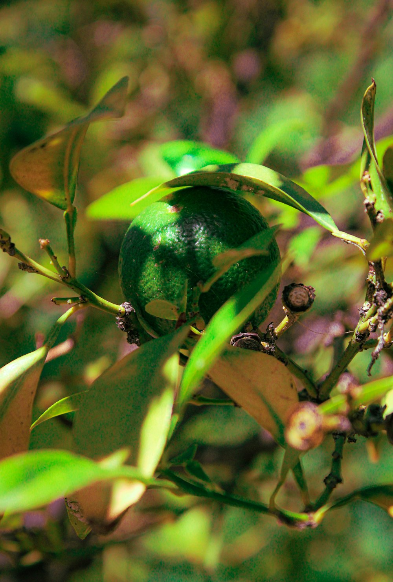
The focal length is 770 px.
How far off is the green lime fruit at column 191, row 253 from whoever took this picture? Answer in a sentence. The camera is 0.221 metres from the green lime fruit at column 191, row 253.
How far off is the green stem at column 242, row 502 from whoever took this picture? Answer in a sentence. The camera is 0.215 metres from the green stem at column 242, row 502.
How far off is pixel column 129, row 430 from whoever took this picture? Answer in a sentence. The camera is 0.184 metres from pixel column 129, row 430.
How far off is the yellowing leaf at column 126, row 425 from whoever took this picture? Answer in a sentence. The camera is 0.186 metres from the yellowing leaf at column 126, row 425.
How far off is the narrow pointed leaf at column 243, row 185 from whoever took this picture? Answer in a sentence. The camera is 0.222 metres from the narrow pointed leaf at column 243, row 185.
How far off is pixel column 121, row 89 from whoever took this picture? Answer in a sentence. The camera is 0.202 metres from pixel column 121, row 89.
